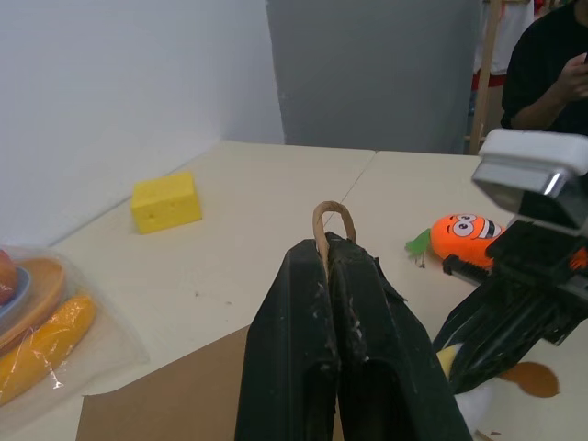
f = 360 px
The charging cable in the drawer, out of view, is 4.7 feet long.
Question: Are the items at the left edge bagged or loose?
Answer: Bagged in clear plastic

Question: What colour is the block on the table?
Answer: The block is yellow.

Question: whether point (369, 326) is farther from the viewer than the carrot plush toy @ (465, 241)
Answer: nope

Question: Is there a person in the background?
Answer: Yes, partly in view

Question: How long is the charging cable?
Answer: 4.7 feet

